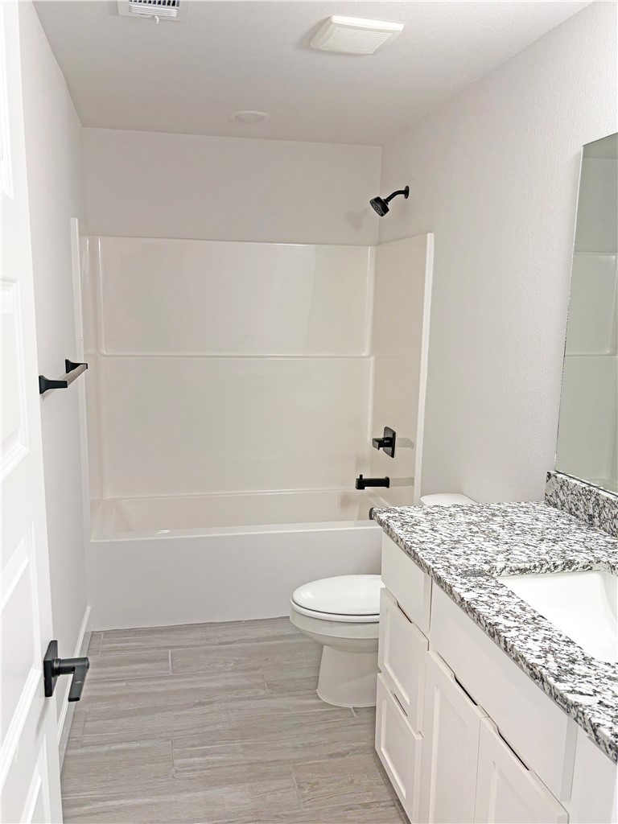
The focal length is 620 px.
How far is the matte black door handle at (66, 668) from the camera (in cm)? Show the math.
Endpoints: (52, 640), (52, 696)
Real size ≈ 9.0 cm
Size in pixels = 696 - 640 = 56 px
Depth = focal length × real size / size in pixels = 620 × 9.0 / 56 = 99.6 cm
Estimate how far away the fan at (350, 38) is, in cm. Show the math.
Endpoints: (308, 46), (403, 27)
Real size ≈ 31.8 cm
Size in pixels = √((403 - 308)² + (46 - 27)²) = 97 px
Depth = focal length × real size / size in pixels = 620 × 31.8 / 97 = 203.3 cm
